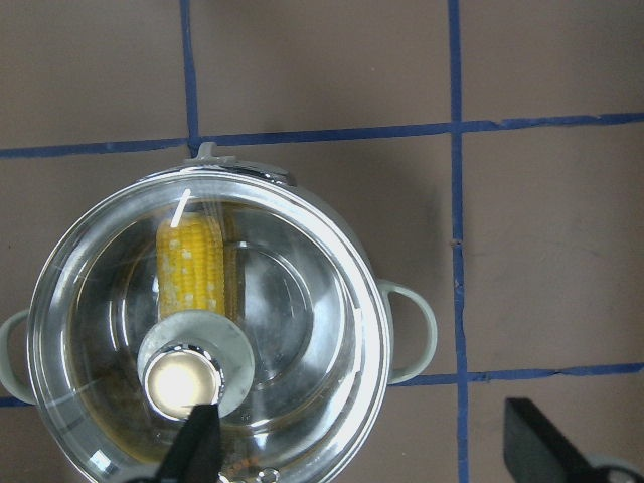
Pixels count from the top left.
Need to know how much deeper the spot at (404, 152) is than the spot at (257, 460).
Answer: About 0.085 m.
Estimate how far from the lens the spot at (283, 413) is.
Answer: Its depth is about 0.385 m.
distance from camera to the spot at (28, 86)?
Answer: Maybe 0.428 m.
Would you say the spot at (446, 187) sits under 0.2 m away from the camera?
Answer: no
